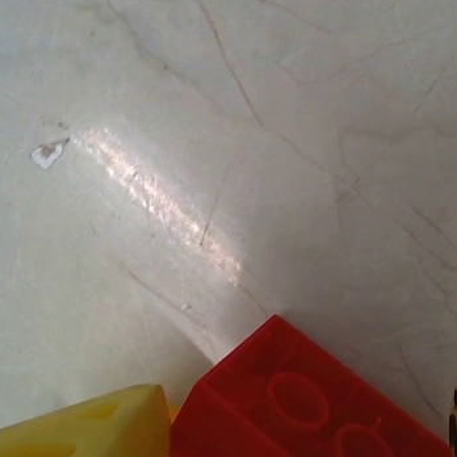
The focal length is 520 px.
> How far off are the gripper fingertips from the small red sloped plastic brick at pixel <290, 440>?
0.7cm
